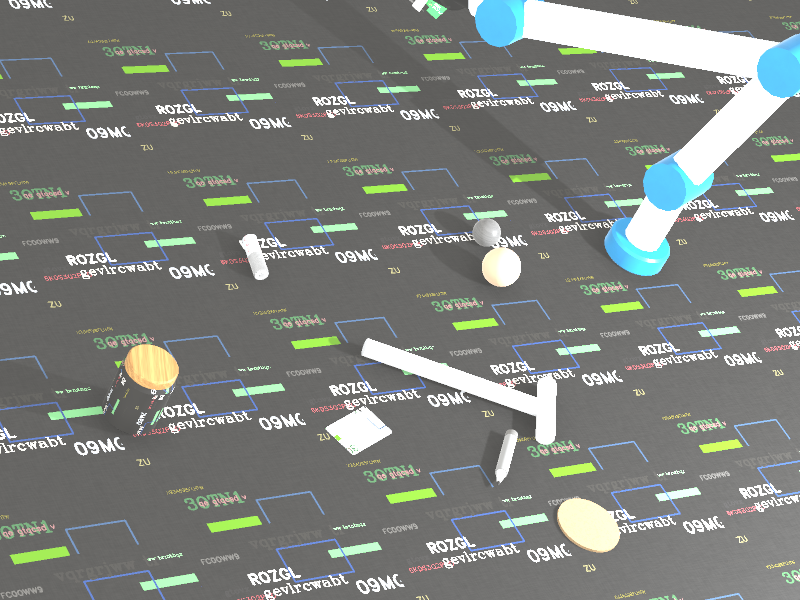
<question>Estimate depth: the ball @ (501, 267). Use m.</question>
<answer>About 3.98 meters</answer>
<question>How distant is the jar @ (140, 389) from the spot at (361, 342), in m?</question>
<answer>About 0.45 meters</answer>
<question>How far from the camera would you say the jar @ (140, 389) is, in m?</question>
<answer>About 3.45 meters</answer>
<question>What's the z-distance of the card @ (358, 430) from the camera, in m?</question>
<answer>About 3.68 meters</answer>
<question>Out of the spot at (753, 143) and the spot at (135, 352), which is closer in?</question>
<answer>The spot at (135, 352)</answer>
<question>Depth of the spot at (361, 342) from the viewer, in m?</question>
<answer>About 3.81 meters</answer>
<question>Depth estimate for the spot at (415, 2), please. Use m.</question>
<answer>About 4.21 meters</answer>
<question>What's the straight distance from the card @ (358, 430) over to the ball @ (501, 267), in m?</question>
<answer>About 0.42 meters</answer>
